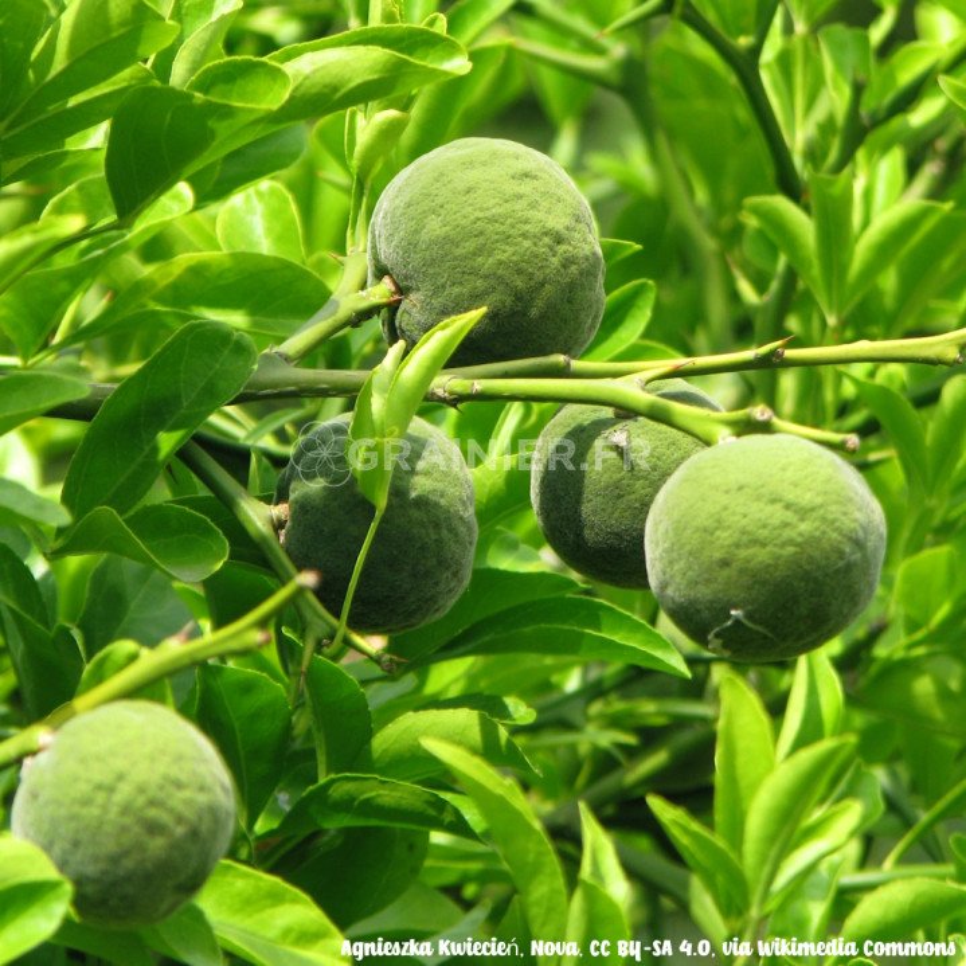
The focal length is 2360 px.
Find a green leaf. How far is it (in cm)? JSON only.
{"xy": [218, 294], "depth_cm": 43.3}
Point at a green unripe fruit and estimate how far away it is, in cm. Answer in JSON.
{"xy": [763, 546], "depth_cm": 36.8}
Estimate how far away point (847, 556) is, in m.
0.371
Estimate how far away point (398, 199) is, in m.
0.409
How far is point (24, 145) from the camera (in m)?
0.400
